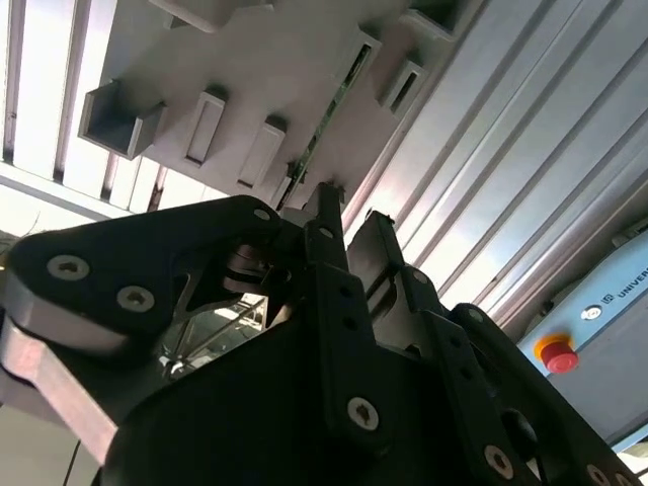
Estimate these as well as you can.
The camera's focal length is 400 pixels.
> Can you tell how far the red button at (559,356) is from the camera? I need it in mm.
357 millimeters
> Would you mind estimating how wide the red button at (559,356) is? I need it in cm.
2.7 centimeters
